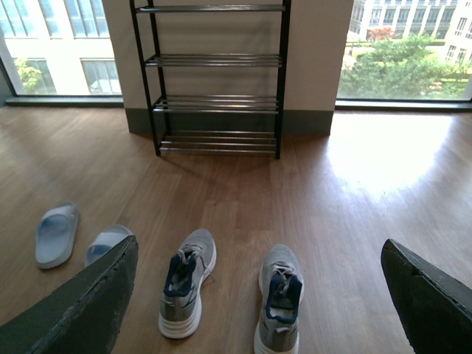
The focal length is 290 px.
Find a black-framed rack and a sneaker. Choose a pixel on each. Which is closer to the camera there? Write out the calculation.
Black-framed rack: at (238, 141), depth ≈ 131.2 cm
Sneaker: at (192, 265), depth ≈ 60.7 cm
Compare the depths: 60.7 < 131.2
Closer to the camera: sneaker
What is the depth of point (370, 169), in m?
1.12
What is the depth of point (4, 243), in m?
0.80
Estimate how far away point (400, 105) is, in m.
1.62
